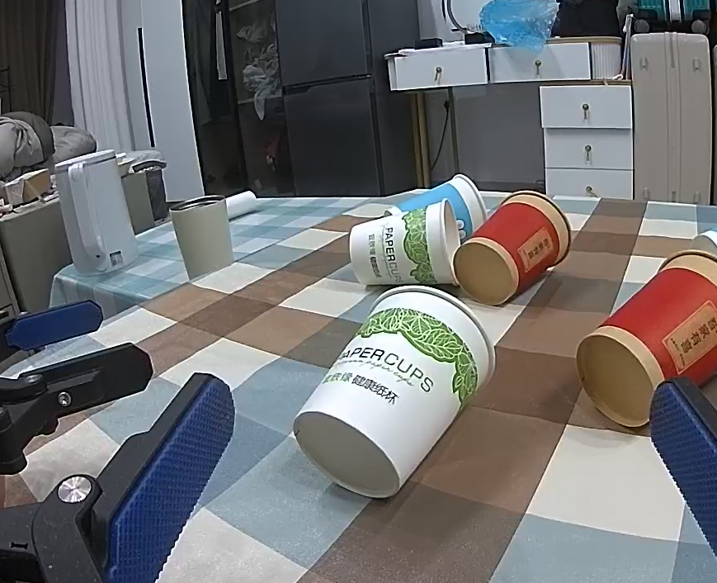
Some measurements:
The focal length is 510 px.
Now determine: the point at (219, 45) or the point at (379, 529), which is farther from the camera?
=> The point at (219, 45), I'd say.
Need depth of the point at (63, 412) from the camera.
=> Approximately 6.0 in.
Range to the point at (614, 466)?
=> Close to 8.0 in.
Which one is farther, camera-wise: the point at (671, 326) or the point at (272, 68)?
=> The point at (272, 68).
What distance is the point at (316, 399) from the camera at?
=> It's about 8.0 in away.
